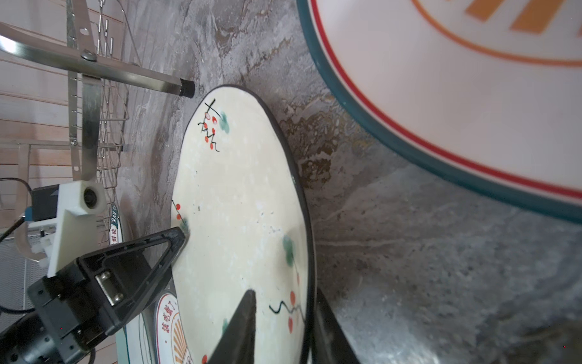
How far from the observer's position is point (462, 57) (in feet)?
0.23

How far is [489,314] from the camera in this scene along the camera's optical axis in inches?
3.05

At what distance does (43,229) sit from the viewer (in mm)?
193

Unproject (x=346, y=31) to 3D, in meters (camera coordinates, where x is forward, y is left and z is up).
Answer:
(0.088, -0.023, 0.057)

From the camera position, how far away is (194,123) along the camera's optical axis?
181mm

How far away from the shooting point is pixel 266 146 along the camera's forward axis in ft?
0.42

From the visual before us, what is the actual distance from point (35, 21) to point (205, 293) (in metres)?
0.56

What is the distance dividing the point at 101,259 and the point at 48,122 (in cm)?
56.4

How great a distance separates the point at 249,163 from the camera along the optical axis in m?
0.14

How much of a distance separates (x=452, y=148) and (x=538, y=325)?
0.191 ft

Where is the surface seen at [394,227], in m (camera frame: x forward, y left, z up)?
(0.097, -0.046, -0.019)

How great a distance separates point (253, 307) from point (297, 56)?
12.6 centimetres

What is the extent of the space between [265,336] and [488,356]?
0.10m

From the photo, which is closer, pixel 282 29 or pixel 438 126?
pixel 438 126

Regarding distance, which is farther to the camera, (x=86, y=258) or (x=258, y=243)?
(x=86, y=258)

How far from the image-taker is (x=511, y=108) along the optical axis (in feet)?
0.21

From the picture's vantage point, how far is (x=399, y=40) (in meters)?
0.08

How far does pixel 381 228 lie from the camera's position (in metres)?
0.10

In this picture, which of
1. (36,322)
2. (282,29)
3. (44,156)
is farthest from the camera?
(44,156)

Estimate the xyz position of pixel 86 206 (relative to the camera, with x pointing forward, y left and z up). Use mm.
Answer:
(204, 201, -23)

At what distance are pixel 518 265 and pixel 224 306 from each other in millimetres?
168

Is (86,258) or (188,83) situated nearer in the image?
(86,258)

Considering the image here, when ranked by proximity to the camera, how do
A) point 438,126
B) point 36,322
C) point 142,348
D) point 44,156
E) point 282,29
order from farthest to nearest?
1. point 44,156
2. point 142,348
3. point 36,322
4. point 282,29
5. point 438,126
